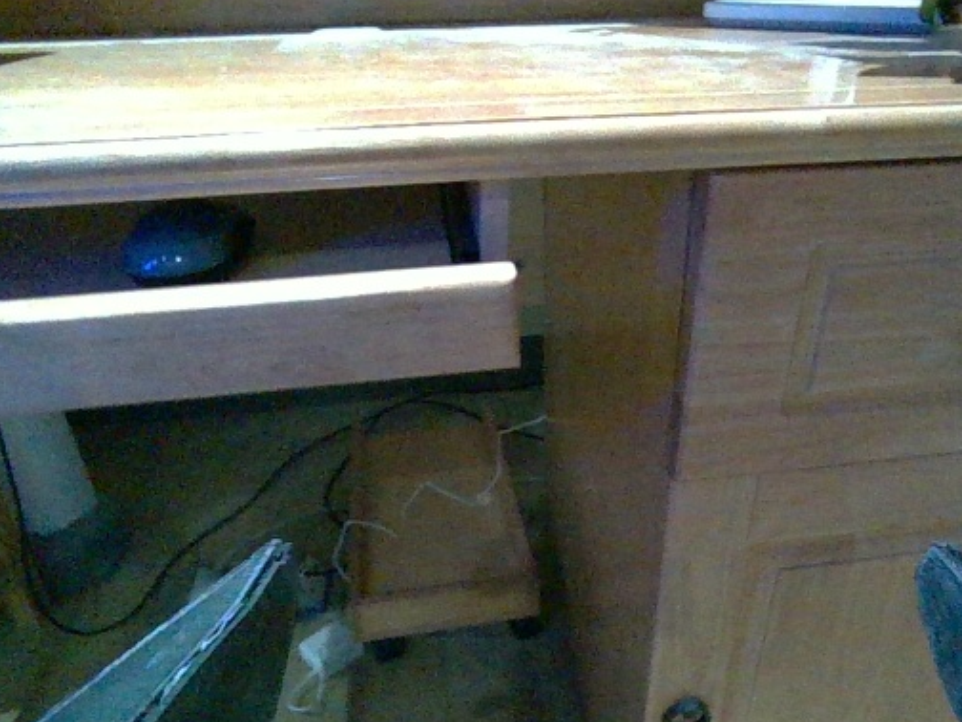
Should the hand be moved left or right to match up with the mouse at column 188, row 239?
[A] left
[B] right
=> A
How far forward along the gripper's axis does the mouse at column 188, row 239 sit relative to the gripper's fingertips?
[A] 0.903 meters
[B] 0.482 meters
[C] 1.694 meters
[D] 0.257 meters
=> D
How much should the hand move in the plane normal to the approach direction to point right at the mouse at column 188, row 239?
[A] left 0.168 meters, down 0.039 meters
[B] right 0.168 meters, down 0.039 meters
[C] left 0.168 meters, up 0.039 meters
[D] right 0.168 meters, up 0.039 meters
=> A
